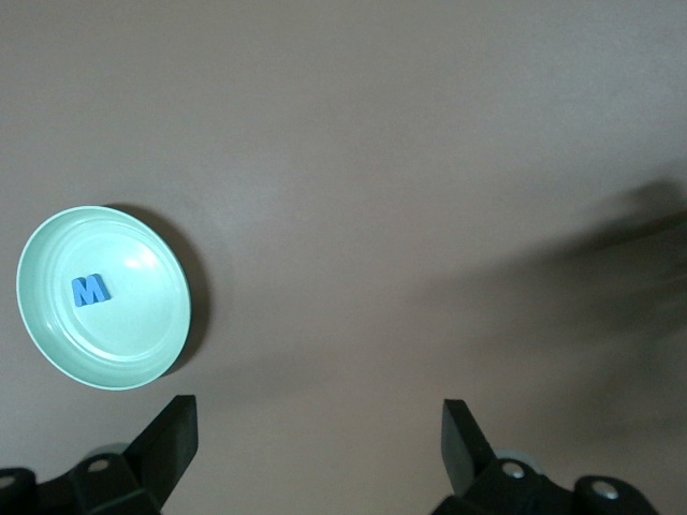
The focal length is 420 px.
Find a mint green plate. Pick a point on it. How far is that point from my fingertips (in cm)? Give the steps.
Where the fingertips would meet: pixel (320, 419), depth ≈ 16.4 cm
Mint green plate: pixel (113, 342), depth ≈ 46.2 cm
Forward = object depth - fingertip depth = 46.2 - 16.4 = 29.8 cm
Right of the fingertips ≈ -25.1 cm
Down from the fingertips ≈ 2.8 cm
Distance = √(forward² + right² + down²) = √(29.8² + (-25.1)² + 2.8²) = 39.1 cm
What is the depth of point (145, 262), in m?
0.439
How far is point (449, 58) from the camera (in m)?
0.370
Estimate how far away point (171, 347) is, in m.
0.440
